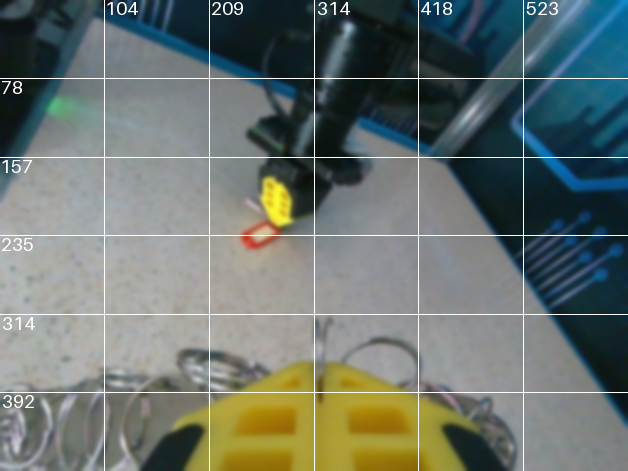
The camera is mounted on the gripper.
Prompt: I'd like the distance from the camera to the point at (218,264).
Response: It's about 0.339 m away.

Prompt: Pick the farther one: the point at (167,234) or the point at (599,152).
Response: The point at (599,152).

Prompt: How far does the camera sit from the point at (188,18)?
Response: Approximately 0.619 m.

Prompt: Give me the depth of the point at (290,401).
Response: Maybe 0.071 m.

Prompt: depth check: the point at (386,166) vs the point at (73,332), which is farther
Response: I think the point at (386,166).

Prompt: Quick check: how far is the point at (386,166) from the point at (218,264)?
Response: They're about 0.430 m apart.

